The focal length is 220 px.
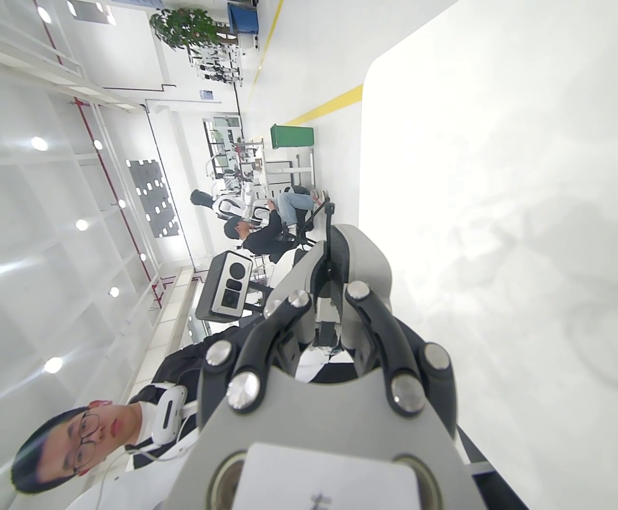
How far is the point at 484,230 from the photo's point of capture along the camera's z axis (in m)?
0.268

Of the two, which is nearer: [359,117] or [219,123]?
[359,117]

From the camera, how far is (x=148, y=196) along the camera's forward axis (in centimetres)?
566.8

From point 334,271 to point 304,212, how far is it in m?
2.604

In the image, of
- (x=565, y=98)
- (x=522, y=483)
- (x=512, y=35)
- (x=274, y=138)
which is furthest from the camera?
(x=274, y=138)

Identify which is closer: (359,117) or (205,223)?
(359,117)

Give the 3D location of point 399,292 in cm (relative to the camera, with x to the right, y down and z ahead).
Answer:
(14.8, 11.2, 44.3)

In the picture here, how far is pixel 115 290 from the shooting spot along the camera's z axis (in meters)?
4.458

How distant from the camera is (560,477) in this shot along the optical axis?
0.228 m

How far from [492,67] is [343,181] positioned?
184.7 cm

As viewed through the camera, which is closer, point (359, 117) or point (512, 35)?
point (512, 35)

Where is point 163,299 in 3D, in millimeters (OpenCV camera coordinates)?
(-4346, 1618, 5685)

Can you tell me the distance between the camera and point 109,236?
463.7cm

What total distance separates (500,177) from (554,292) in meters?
0.130

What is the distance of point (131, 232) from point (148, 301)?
1.774 metres

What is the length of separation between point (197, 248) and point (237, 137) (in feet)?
11.187

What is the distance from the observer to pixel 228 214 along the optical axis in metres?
2.552

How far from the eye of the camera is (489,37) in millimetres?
232

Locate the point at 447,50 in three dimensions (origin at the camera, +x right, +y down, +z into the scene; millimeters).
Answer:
(154, -241, 277)

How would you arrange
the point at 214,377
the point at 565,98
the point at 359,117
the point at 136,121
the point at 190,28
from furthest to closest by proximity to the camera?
1. the point at 136,121
2. the point at 190,28
3. the point at 359,117
4. the point at 565,98
5. the point at 214,377

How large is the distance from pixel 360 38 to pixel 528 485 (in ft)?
6.898

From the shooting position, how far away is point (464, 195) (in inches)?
11.23

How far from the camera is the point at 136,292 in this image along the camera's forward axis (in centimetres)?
501.2
